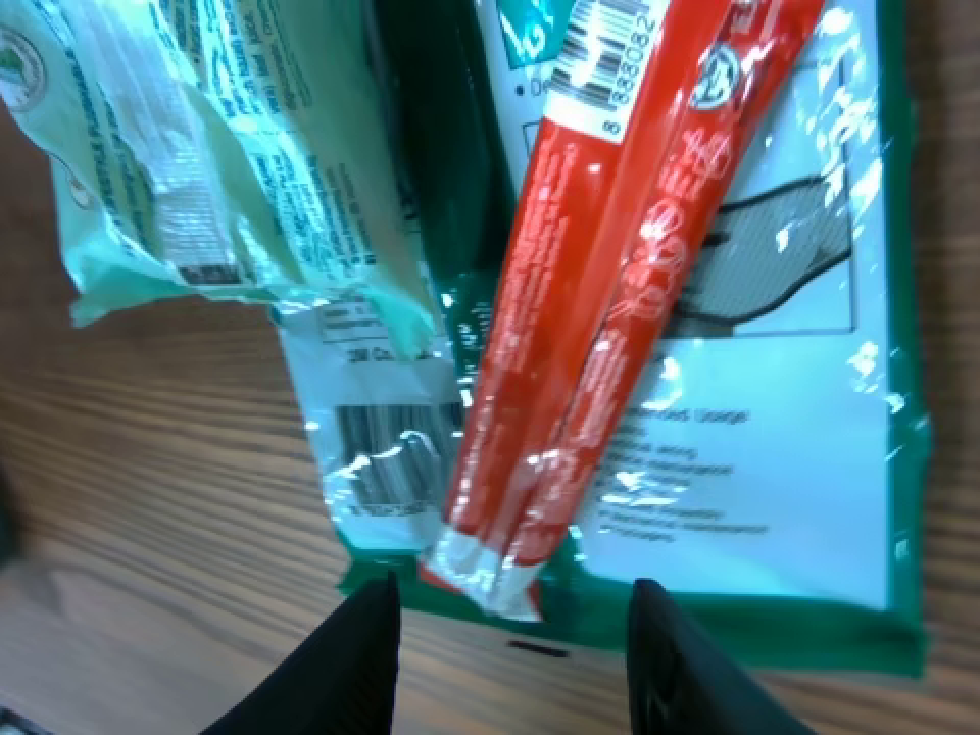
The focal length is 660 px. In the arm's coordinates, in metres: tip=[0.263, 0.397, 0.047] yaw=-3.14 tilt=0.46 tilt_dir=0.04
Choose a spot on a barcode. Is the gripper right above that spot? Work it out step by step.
Barcode: at (399, 437)
Spot straight below the gripper: (596, 480)
Gap right in the picture ~ -0.050 m
Gap up in the picture ~ -0.008 m (measured in the arm's xy plane; from this camera angle, the point appears above the landing spot)
Picture right, in the arm's axes = (cos(yaw), sin(yaw)) = (cos(-3.14), sin(-3.14)) = (-1.000, -0.002)
Picture up, in the arm's axes = (-sin(yaw), cos(yaw)) = (0.002, -1.000)
Move = gap right * picture right + gap up * picture up = -0.050 * (-1.000, -0.002) + (-0.008) * (0.002, -1.000) = (0.050, 0.008) m
New position = tip + move = (0.263, 0.397) + (0.050, 0.008) = (0.313, 0.405) m
Distance to move = sqrt(0.050**2 + 0.008**2) = 0.051 m
Lined up (within 0.02 m)? 0.051 >= 0.02, so no
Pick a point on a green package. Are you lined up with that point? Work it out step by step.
Green package: at (194, 103)
Spot straight below the gripper: (596, 480)
Gap right in the picture ~ -0.058 m
Gap up in the picture ~ 0.066 m
Picture right, in the arm's axes = (cos(yaw), sin(yaw)) = (cos(-3.14), sin(-3.14)) = (-1.000, -0.002)
Picture up, in the arm's axes = (-sin(yaw), cos(yaw)) = (0.002, -1.000)
Move = gap right * picture right + gap up * picture up = -0.058 * (-1.000, -0.002) + 0.066 * (0.002, -1.000) = (0.058, -0.066) m
New position = tip + move = (0.263, 0.397) + (0.058, -0.066) = (0.321, 0.331) m
Distance to move = sqrt(0.058**2 + (-0.066)**2) = 0.088 m
Lined up (within 0.02 m)? 0.088 >= 0.02, so no
